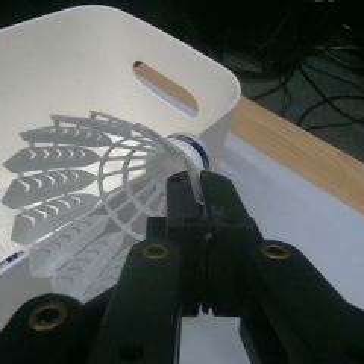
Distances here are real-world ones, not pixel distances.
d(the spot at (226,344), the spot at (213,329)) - 1.5 centimetres.
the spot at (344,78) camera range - 163.6 centimetres.
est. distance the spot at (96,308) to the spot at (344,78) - 184.3 centimetres.
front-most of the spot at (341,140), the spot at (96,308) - The spot at (96,308).
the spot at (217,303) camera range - 7.9 centimetres.
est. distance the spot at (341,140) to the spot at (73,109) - 127.9 centimetres.
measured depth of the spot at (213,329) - 26.7 centimetres.
